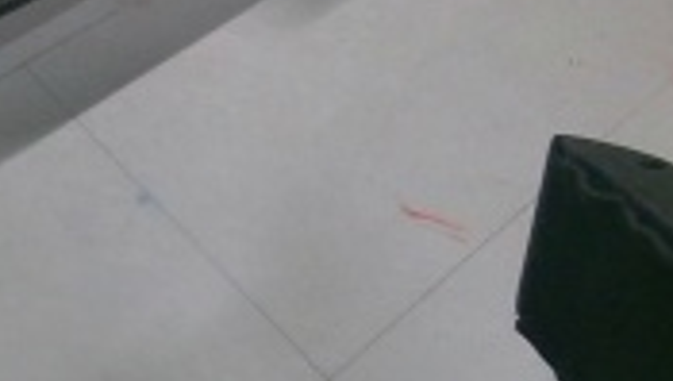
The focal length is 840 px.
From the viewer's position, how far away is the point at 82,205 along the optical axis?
0.521 ft

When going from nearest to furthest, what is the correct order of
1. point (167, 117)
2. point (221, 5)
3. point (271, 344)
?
1. point (271, 344)
2. point (167, 117)
3. point (221, 5)

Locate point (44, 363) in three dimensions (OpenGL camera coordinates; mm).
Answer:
(-51, -31, -140)

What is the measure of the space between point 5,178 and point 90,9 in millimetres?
49

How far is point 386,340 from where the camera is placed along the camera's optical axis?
15.8 centimetres

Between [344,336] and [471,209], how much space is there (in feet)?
0.135

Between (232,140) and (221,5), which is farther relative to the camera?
(221,5)

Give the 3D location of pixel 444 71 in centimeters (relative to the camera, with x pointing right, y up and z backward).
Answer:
(2.3, 2.6, -19.9)

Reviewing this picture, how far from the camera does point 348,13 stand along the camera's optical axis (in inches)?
7.99

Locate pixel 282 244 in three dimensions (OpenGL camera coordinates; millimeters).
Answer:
(-11, -11, -165)

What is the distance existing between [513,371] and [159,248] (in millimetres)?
70

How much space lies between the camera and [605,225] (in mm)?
97

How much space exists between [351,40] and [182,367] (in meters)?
0.089

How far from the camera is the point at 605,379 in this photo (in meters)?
0.097

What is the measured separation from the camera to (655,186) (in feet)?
0.318

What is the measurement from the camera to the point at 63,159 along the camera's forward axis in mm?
164

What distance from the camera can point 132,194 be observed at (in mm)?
163

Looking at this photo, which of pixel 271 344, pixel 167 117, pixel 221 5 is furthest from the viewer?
pixel 221 5

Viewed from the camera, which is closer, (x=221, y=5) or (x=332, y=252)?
(x=332, y=252)

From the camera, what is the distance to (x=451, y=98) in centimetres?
19.5

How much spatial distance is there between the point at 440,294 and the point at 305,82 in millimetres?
56

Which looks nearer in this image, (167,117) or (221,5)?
(167,117)
